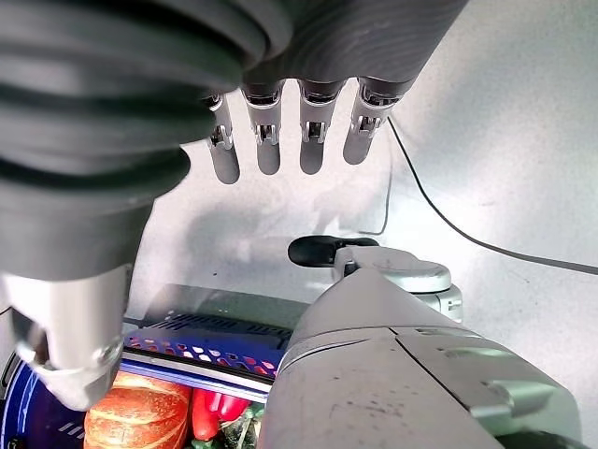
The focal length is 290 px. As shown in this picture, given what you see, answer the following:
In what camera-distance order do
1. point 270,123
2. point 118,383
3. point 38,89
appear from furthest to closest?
1. point 118,383
2. point 270,123
3. point 38,89

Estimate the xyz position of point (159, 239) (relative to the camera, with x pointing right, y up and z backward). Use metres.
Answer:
(-0.297, -0.003, -0.702)

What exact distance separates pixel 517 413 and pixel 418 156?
1.943ft

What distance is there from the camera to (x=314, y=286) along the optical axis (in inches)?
25.37

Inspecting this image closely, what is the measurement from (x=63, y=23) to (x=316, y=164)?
0.171m

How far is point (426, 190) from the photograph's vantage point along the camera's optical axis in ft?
1.982

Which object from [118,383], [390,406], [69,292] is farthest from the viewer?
[118,383]

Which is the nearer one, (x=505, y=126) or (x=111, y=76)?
(x=111, y=76)

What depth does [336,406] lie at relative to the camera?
3.54 inches

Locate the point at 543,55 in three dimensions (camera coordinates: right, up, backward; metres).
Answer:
(0.495, 0.350, -0.556)

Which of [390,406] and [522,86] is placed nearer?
[390,406]

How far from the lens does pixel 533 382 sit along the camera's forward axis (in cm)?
10.2

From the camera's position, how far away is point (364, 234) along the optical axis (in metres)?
0.626

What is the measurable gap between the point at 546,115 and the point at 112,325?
2.541 feet

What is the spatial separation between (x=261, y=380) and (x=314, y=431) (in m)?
0.295

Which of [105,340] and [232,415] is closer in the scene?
[105,340]

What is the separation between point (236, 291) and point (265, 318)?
9.0 centimetres

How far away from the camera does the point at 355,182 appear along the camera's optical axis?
0.625 metres

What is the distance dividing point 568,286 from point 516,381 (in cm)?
67.8

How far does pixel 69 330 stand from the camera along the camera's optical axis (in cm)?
6.8

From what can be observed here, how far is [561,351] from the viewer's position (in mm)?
585

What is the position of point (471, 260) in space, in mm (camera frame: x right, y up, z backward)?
(379, -44, -600)

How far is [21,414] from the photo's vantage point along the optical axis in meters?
0.368
